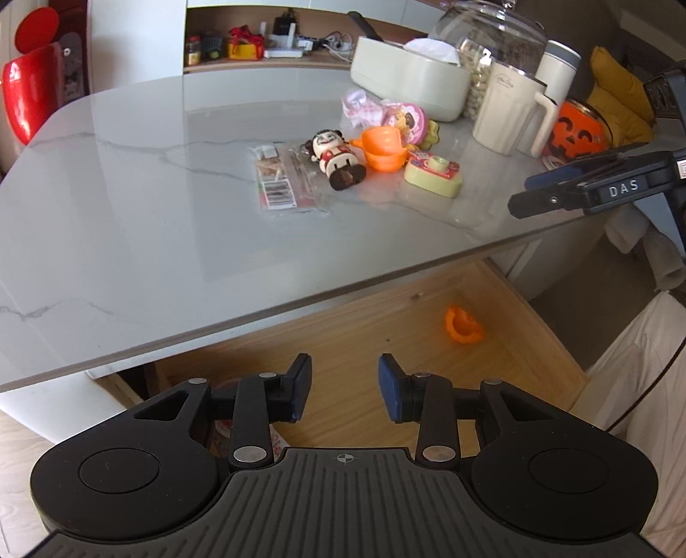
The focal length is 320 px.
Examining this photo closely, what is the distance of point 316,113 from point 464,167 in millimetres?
214

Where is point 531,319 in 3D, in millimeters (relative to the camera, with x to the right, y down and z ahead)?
(232, 49, 349)

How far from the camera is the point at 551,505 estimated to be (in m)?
0.038

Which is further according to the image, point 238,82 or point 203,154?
point 238,82

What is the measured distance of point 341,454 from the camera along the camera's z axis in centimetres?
6.0

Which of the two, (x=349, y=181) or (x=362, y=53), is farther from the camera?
(x=362, y=53)

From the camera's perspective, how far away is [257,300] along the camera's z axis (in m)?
0.173

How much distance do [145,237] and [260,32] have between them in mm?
1795

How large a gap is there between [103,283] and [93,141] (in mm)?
265

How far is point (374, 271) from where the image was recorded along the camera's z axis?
207 mm

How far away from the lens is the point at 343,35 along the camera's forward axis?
150.6cm

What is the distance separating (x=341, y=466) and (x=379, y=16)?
195.6 centimetres

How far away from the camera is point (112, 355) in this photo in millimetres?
128

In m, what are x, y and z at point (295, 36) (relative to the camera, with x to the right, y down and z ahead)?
(-0.299, -1.408, 1.423)

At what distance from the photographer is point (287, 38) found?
1406 millimetres

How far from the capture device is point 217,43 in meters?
1.209

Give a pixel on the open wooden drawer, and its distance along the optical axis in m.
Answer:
(505, 326), 0.375 m

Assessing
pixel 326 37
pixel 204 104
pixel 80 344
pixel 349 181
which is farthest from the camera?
pixel 326 37
